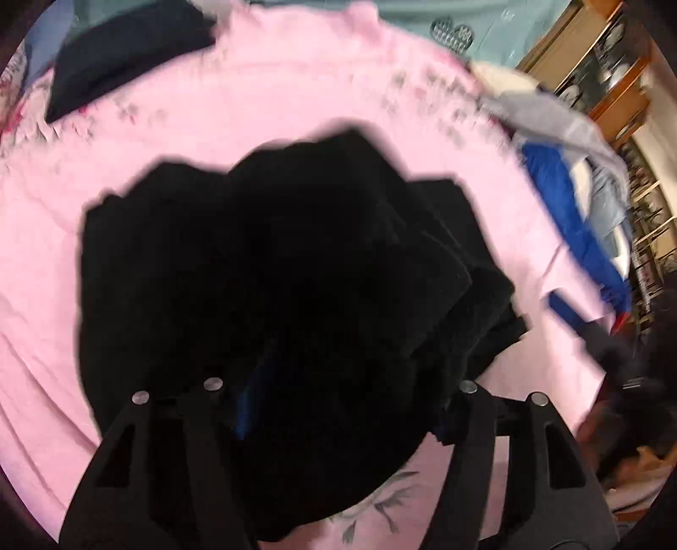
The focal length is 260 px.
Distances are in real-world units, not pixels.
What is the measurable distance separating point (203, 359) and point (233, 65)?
292 mm

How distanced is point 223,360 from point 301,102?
244 millimetres

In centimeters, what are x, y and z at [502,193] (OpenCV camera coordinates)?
(23.4, -10.8, 30.7)

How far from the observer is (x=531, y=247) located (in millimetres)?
285

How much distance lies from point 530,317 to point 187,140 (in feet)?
1.257

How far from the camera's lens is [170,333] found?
11.5cm

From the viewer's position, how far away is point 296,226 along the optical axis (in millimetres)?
130

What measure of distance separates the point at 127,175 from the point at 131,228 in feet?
0.238

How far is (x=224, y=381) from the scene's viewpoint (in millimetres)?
79

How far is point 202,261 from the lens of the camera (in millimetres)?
129

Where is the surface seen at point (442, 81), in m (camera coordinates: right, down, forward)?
(0.193, -0.350, 0.362)

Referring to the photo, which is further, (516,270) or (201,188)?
(516,270)

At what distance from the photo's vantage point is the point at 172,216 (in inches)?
5.05

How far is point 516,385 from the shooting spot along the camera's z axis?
18.5cm

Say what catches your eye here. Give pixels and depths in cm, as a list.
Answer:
- pink flowered bed sheet (254,106): 20.5 cm

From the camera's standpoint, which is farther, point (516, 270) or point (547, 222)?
point (547, 222)

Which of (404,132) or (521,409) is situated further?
(404,132)

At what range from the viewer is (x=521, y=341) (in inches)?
8.31
